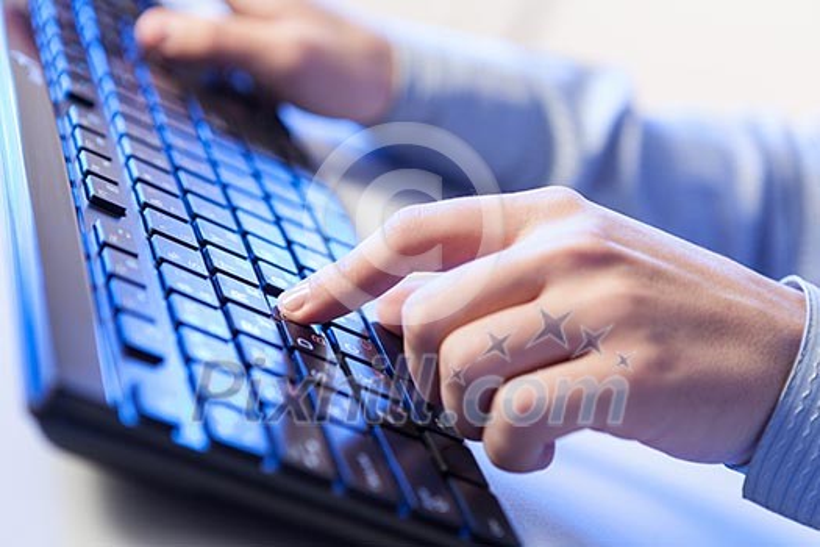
<question>Please, the length of the black key seen at (422, 480)?</question>
<answer>It comes to about 0.026 m.</answer>
<question>How much distance separates the camera from the black key seen at (422, 480)?</question>
<answer>Depth: 0.335 m.</answer>
